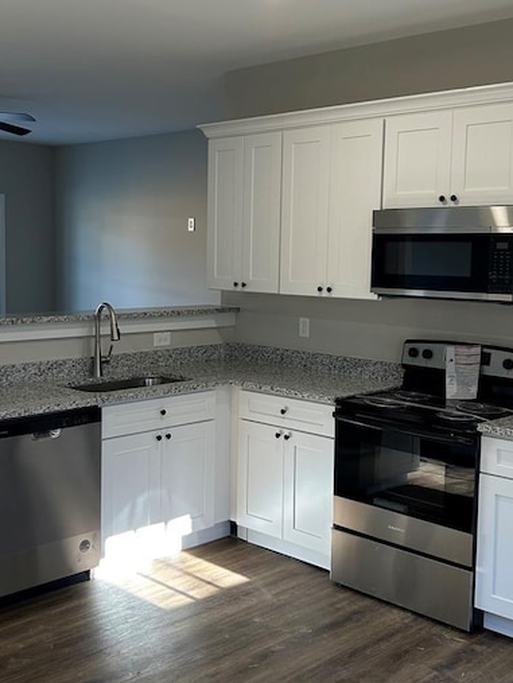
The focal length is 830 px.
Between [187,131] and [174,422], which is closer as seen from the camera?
[174,422]

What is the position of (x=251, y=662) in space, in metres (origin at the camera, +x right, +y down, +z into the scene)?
(-0.02, 1.21, 3.19)

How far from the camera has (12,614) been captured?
3552 mm

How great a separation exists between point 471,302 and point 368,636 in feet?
4.99

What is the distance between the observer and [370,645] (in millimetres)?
3352

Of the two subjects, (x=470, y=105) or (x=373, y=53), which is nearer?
(x=470, y=105)

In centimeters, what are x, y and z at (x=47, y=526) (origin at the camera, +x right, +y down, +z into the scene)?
(-91, 80, 365)

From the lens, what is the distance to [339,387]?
4.13 m

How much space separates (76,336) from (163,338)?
581 mm

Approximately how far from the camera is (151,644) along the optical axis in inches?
130

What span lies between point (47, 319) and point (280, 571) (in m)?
1.70

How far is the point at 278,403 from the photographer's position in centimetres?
415

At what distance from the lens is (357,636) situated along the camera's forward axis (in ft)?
11.3

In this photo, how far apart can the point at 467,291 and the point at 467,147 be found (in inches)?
24.8

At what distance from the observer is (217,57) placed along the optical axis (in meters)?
4.61

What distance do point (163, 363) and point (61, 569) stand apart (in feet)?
4.52

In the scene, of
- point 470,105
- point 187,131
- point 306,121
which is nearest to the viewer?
point 470,105

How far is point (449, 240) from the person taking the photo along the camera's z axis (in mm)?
3640

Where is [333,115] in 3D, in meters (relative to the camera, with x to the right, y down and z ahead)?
(0.38, -1.12, 4.09)

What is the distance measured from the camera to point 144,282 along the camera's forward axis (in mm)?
8390

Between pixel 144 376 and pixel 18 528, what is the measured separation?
1.25m

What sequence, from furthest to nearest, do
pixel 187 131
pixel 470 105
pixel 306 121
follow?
pixel 187 131 > pixel 306 121 > pixel 470 105
